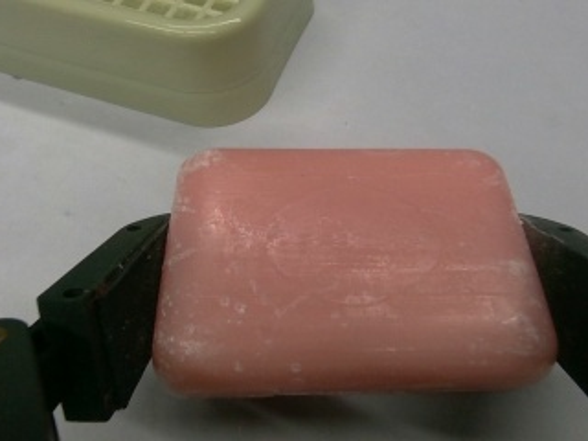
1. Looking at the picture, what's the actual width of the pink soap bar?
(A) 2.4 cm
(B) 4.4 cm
B
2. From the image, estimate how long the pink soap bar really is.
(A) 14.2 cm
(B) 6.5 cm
B
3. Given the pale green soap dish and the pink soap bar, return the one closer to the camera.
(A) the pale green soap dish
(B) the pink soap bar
B
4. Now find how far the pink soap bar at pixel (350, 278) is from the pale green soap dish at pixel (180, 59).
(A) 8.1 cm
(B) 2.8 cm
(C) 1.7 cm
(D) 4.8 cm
A
